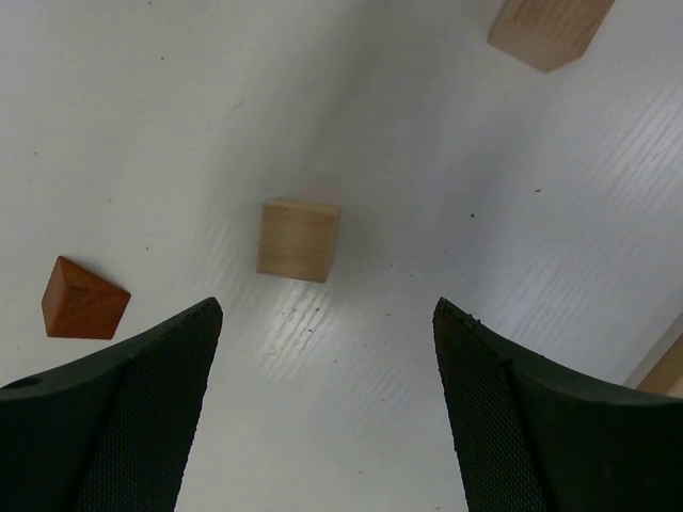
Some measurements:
If the small orange-tan block seen at (297,228) and the red-brown block seen at (83,306) were packed into a tray keeping their left-to-right order from the photo, which end would the small orange-tan block seen at (297,228) go in, left or right?
right

Is it untrue that the small orange-tan block seen at (297,228) is not left of the red-brown block seen at (83,306)?
no

